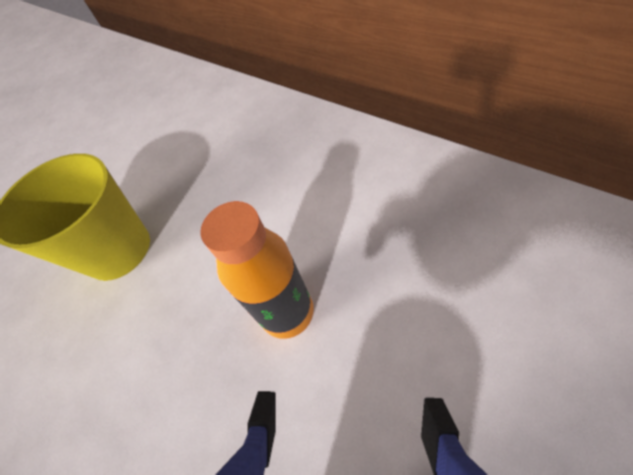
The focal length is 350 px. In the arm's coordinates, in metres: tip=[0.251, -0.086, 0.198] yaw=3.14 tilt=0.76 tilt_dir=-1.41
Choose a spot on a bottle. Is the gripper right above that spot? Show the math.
Bottle: pixel (257, 269)
Going straight down, the gripper lands at: (363, 432)
Offset right in the picture: about -0.047 m
Offset up in the picture: about 0.068 m
Picture right, in the arm's axes = (cos(yaw), sin(yaw)) = (cos(3.14), sin(3.14)) = (-1.000, 0.002)
Picture up, in the arm's axes = (-sin(yaw), cos(yaw)) = (-0.002, -1.000)
Move = offset right * picture right + offset up * picture up = -0.047 * (-1.000, 0.002) + 0.068 * (-0.002, -1.000) = (0.047, -0.068) m
Goal = tip + move = (0.251, -0.086) + (0.047, -0.068) = (0.298, -0.154) m
Length of the move = sqrt(0.047^2 + (-0.068)^2) = 0.083 m
Lined up (within 0.02 m)? 0.083 >= 0.02, so no
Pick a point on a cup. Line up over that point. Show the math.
Cup: pixel (60, 204)
Going straight down, the gripper lands at: (363, 432)
Offset right in the picture: about -0.256 m
Offset up in the picture: about 0.166 m
Picture right, in the arm's axes = (cos(yaw), sin(yaw)) = (cos(3.14), sin(3.14)) = (-1.000, 0.002)
Picture up, in the arm's axes = (-sin(yaw), cos(yaw)) = (-0.002, -1.000)
Move = offset right * picture right + offset up * picture up = -0.256 * (-1.000, 0.002) + 0.166 * (-0.002, -1.000) = (0.256, -0.167) m
Goal = tip + move = (0.251, -0.086) + (0.256, -0.167) = (0.507, -0.253) m
Length of the move = sqrt(0.256^2 + (-0.167)^2) = 0.306 m
Lined up before moving (within 0.02 m)? 0.306 >= 0.02, so no
